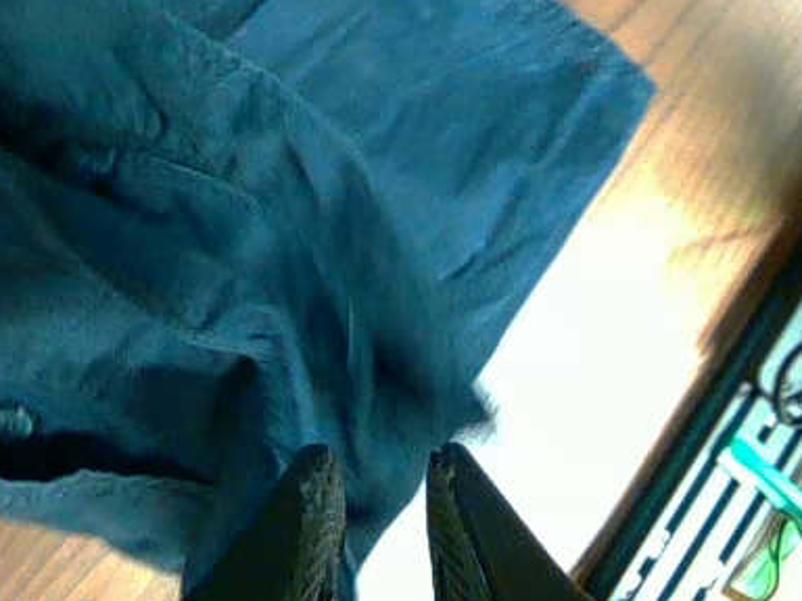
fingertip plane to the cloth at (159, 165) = 18.0 cm
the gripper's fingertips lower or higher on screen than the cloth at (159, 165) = lower
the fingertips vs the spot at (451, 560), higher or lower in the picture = higher
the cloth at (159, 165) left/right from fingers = left by 8.8 cm
